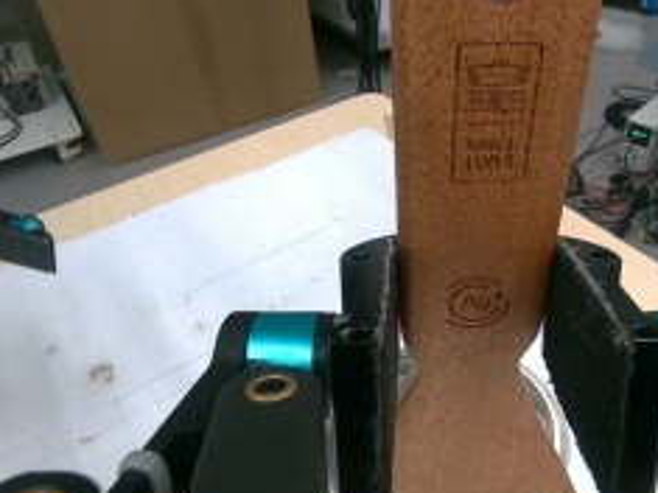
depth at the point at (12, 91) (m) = 2.13
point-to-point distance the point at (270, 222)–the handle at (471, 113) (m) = 0.49
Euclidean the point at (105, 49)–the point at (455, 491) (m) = 1.98
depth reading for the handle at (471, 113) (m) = 0.08
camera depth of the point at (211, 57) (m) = 1.99
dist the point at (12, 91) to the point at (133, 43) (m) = 0.52
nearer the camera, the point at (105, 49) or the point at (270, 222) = point at (270, 222)
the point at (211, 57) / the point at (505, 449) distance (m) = 2.02
